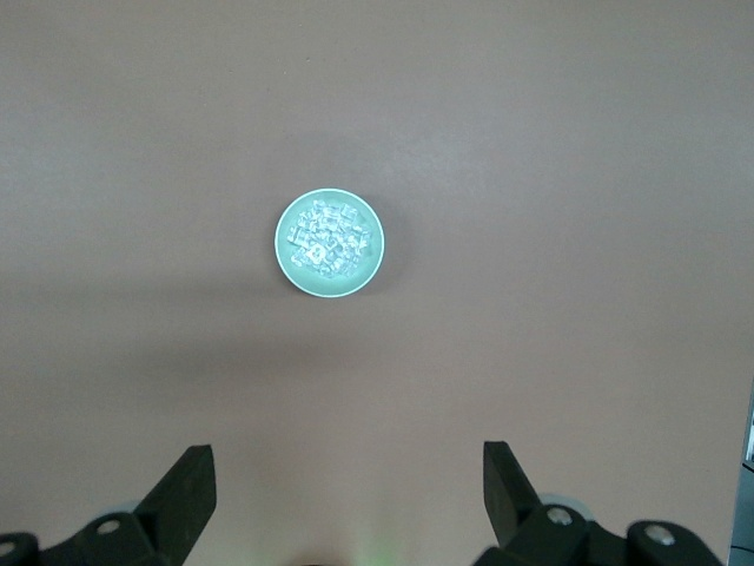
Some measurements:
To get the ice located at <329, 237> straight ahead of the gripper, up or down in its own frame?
Up.
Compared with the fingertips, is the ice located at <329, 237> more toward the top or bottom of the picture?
Top.
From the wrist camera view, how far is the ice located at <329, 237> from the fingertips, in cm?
44.3 centimetres.
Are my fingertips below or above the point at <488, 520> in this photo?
Above.
